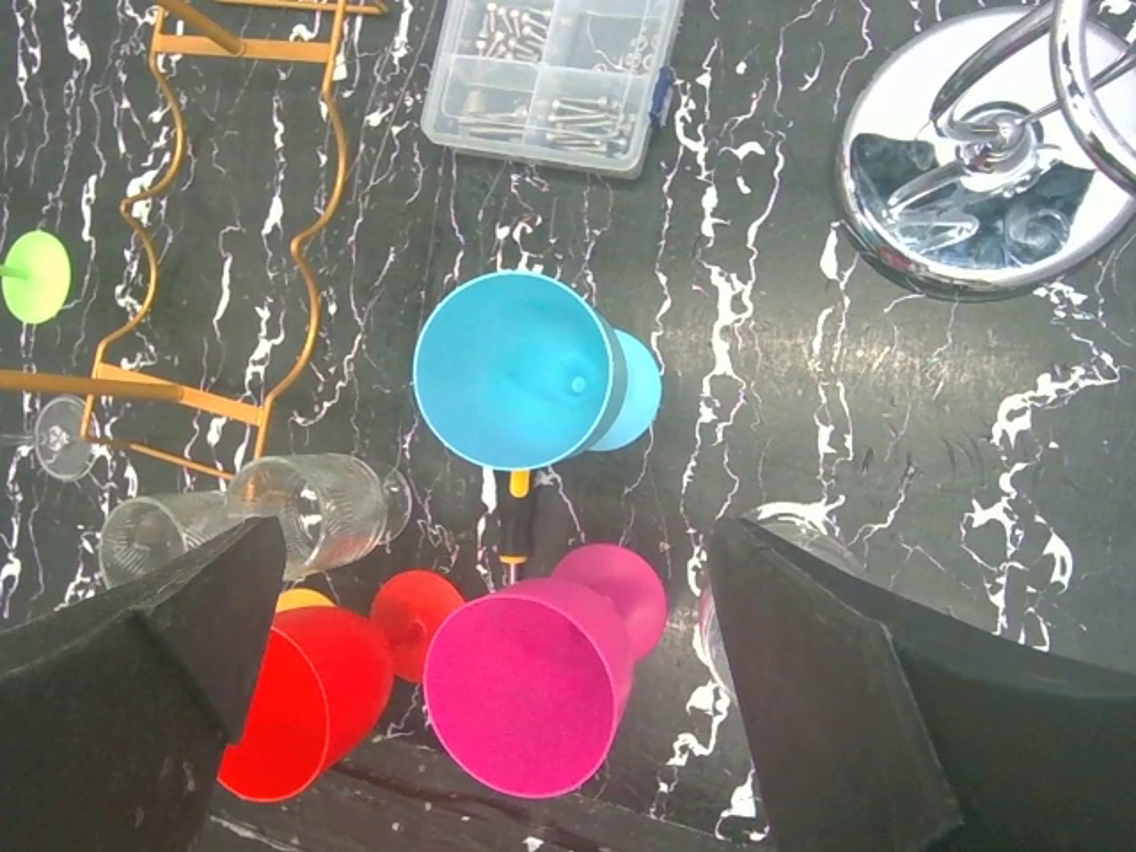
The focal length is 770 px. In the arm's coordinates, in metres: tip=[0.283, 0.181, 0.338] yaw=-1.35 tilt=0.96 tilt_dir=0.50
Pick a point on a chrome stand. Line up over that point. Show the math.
Chrome stand: at (998, 176)
Going straight down, the gripper lands at: (687, 482)
Gap right in the picture ≈ 0.158 m
Gap up in the picture ≈ 0.153 m
Picture right, in the arm's axes = (cos(yaw), sin(yaw)) = (cos(-1.35), sin(-1.35)) = (0.219, -0.976)
Picture up, in the arm's axes = (-sin(yaw), cos(yaw)) = (0.976, 0.219)
Move = gap right × picture right + gap up × picture up = 0.158 × (0.219, -0.976) + 0.153 × (0.976, 0.219) = (0.184, -0.121) m
Goal = tip + move = (0.283, 0.181) + (0.184, -0.121) = (0.467, 0.060) m
Length of the move = √(0.184² + (-0.121)²) = 0.220 m
Lined up before moving (within 0.02 m)? 0.220 ≥ 0.02, so no
